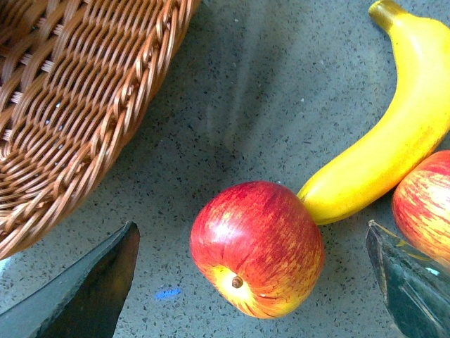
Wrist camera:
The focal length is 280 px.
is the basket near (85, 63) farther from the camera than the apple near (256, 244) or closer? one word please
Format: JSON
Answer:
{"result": "farther"}
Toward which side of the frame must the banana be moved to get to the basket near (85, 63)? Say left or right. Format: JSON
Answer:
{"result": "left"}
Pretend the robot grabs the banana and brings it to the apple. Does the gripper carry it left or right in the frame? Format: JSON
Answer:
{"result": "left"}
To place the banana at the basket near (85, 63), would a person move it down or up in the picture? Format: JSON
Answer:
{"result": "up"}
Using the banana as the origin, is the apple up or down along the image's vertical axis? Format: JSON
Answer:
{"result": "down"}
